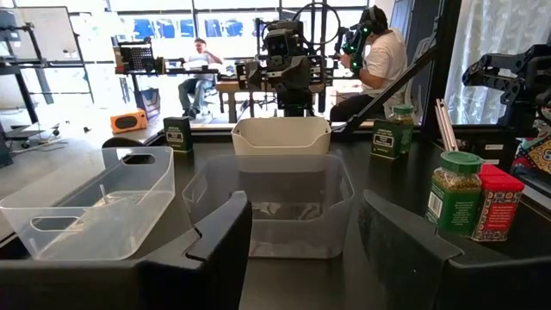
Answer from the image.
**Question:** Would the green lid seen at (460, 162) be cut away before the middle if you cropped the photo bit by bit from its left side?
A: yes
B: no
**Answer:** B: no

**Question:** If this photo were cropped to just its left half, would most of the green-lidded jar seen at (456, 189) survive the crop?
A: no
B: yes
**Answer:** A: no

